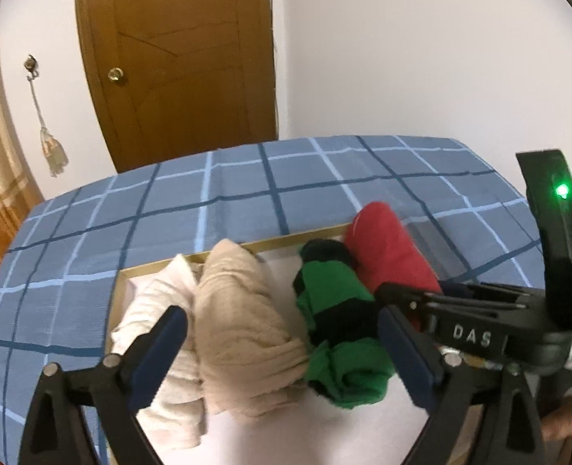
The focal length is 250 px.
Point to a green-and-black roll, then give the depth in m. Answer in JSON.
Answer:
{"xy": [338, 320], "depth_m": 0.161}

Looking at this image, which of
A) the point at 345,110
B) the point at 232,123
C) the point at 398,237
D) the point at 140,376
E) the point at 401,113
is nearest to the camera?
the point at 140,376

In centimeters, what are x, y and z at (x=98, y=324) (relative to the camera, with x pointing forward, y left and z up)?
(20.1, 20.4, -9.8)

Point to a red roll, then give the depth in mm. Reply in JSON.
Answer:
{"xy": [393, 250], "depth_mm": 217}

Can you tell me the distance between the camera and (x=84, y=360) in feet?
0.55

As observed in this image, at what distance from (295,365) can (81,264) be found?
1.045 feet

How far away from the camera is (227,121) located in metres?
1.13

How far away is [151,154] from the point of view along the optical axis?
1048 millimetres

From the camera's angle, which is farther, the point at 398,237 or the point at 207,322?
the point at 398,237

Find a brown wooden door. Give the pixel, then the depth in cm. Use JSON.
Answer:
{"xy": [174, 61], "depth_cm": 82.7}

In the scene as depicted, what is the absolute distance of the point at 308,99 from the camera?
1.03 m

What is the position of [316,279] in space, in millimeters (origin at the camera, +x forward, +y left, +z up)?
(193, -24, -37)

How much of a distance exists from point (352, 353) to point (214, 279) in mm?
113

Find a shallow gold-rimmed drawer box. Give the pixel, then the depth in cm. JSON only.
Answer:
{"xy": [288, 241], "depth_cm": 27.2}

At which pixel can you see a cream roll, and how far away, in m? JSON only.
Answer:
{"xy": [156, 301], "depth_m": 0.173}

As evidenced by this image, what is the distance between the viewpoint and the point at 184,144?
3.625ft

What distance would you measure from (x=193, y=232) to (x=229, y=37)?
3.478 ft

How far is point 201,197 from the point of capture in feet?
1.19

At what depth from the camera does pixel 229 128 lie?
1.16m

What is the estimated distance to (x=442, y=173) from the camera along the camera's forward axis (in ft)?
1.33

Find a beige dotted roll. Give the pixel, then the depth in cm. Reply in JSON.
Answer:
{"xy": [244, 327], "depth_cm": 15.3}

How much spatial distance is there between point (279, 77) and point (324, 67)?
0.33 m
